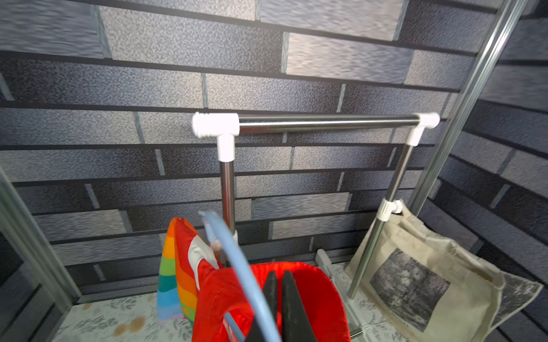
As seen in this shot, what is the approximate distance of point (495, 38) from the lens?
519 mm

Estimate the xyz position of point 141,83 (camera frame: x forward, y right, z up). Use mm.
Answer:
(402, -284, 170)

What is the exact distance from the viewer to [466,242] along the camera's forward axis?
60.7cm

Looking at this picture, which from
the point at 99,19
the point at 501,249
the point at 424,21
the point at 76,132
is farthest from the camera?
the point at 501,249

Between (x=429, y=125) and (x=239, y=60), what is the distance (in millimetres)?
407

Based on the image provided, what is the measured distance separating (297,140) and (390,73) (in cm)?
30.6

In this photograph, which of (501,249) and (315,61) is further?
(501,249)

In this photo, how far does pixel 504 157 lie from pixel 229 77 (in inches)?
29.26

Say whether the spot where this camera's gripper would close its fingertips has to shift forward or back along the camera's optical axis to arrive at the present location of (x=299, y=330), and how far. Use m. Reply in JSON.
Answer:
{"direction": "back", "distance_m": 0.035}

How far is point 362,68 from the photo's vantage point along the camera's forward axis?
1.660 ft

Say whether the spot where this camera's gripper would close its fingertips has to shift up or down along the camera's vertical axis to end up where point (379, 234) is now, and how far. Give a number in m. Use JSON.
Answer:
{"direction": "down", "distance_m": 0.103}

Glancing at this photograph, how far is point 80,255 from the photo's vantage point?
557mm

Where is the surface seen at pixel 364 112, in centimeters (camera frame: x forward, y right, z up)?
(56.6, 25.6, 15.8)

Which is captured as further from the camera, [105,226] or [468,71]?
[468,71]

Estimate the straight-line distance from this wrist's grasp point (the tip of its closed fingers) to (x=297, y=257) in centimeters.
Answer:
75.1

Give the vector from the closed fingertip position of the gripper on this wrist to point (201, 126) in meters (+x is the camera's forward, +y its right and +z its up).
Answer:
(0.130, -0.088, 0.098)

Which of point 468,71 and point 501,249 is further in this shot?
point 468,71

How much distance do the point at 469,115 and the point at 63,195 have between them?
114.5cm

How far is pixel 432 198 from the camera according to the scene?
714 mm

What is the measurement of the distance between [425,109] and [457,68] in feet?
0.408

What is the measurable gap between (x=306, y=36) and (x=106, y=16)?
386mm

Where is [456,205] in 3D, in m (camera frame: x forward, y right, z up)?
(0.634, 0.592, -0.109)

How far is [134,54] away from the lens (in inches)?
14.89

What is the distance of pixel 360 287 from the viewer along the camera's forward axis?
70.1 centimetres

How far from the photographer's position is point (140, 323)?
556 mm

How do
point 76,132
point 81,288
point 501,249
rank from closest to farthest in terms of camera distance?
point 76,132 < point 501,249 < point 81,288

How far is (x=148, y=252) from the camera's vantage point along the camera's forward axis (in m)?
0.608
